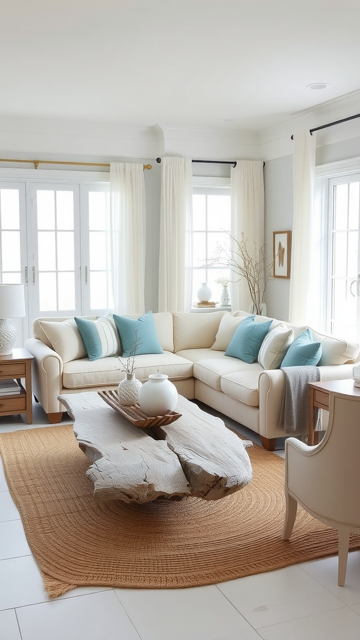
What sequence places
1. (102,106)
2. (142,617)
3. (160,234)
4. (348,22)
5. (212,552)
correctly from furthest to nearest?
(160,234) → (102,106) → (348,22) → (212,552) → (142,617)

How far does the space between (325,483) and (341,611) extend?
0.50m

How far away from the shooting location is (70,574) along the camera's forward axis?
8.52ft

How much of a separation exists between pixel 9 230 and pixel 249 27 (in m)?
3.62

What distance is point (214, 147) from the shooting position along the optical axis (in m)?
6.89

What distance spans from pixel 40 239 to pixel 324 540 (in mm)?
4659

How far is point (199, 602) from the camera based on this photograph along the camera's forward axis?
241cm

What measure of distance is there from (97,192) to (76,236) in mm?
552

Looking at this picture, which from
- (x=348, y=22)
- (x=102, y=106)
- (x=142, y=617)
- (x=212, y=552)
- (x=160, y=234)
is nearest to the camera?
(x=142, y=617)

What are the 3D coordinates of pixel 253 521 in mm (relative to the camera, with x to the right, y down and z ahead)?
(387, 1063, 3139)

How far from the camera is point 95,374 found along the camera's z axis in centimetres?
507

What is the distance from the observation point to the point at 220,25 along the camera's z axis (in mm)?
3639

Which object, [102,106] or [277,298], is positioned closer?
[102,106]

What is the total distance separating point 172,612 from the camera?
7.68 ft

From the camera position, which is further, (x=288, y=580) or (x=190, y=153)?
(x=190, y=153)

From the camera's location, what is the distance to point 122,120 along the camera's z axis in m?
6.35

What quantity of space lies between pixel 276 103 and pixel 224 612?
4611 mm

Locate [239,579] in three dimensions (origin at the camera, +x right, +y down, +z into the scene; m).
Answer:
(0.26, 1.12, 2.58)

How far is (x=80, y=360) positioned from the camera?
209 inches

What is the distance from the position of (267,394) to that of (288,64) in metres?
2.44

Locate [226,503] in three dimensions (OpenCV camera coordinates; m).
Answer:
(0.26, 1.04, 3.38)

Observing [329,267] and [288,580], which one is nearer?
[288,580]

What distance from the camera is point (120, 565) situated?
8.77 feet
